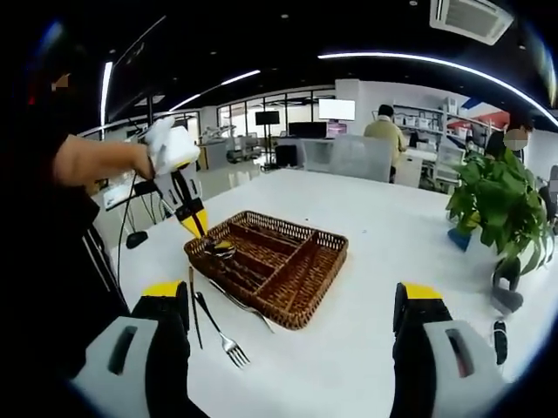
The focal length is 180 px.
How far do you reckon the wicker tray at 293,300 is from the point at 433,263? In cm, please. About 41.1 cm
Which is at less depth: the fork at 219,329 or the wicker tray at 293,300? The fork
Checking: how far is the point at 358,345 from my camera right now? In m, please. About 0.224 m
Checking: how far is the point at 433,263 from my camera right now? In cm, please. About 38.5 cm
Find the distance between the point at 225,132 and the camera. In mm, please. About 5687 mm
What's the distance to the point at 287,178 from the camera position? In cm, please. About 111.7 cm
